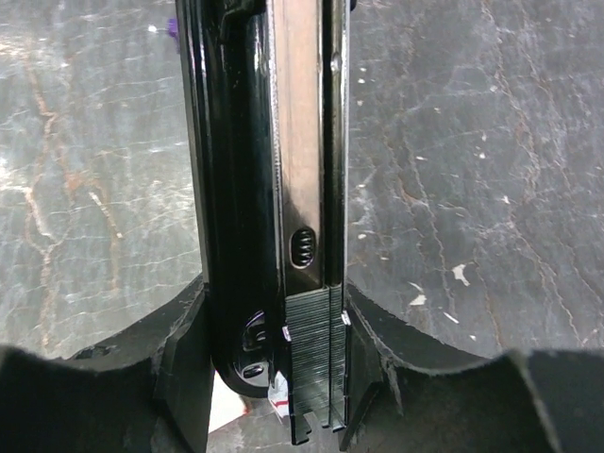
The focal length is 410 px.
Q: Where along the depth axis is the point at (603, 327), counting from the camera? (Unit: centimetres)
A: 20.2 cm.
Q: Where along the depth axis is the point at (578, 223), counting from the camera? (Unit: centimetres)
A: 21.4 cm.
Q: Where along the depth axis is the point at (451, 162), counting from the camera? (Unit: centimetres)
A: 22.2 cm.
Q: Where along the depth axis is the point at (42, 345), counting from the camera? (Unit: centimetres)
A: 20.4 cm.
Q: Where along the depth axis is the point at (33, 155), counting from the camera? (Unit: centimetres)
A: 22.8 cm.
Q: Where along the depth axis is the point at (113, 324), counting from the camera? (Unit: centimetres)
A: 20.6 cm.
